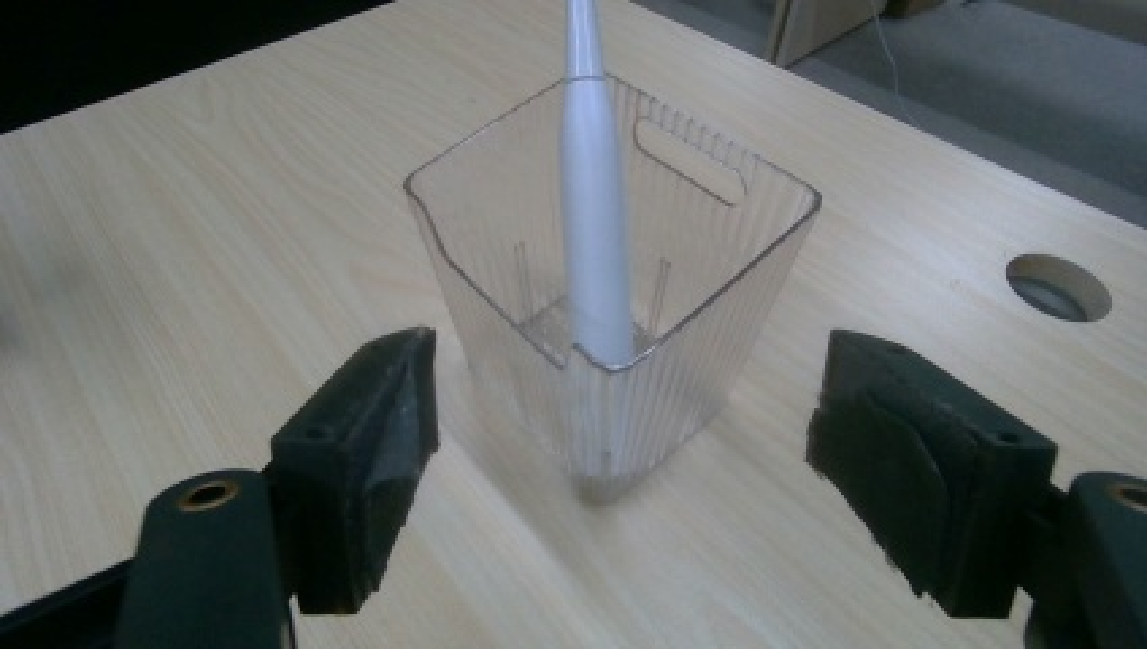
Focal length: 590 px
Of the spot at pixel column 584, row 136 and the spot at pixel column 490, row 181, the spot at pixel column 490, row 181 is lower.
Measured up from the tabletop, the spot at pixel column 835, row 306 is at 0.0cm.
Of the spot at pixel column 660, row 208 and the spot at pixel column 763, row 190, the spot at pixel column 763, row 190 is higher.
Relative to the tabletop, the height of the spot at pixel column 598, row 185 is 10.0cm.
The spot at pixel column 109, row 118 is 0.0cm above the tabletop.
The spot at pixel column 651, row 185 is 8.4cm above the tabletop.
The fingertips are 14.0cm off the tabletop.
